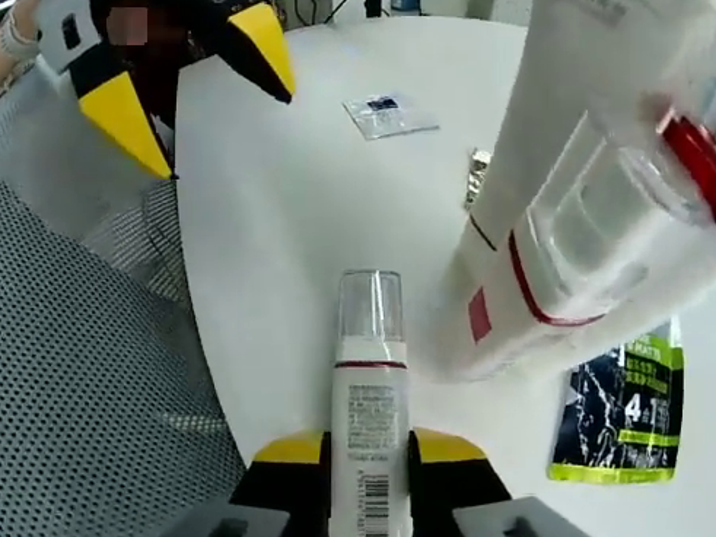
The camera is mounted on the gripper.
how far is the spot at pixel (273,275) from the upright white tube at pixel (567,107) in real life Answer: 0.150m
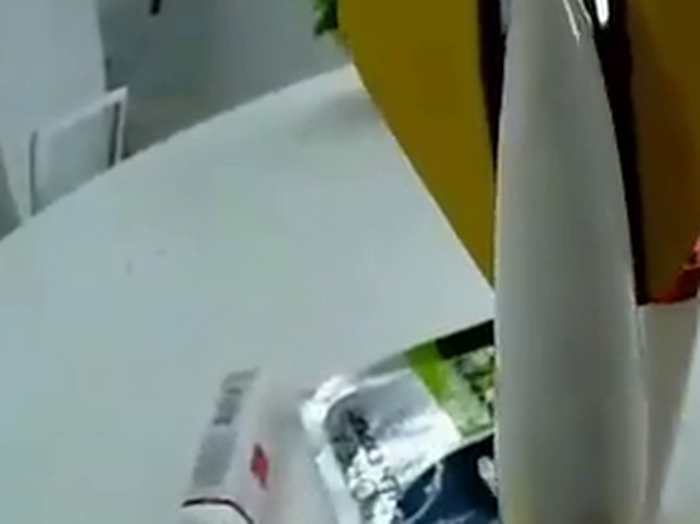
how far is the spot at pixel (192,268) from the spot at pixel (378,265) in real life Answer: 0.183m
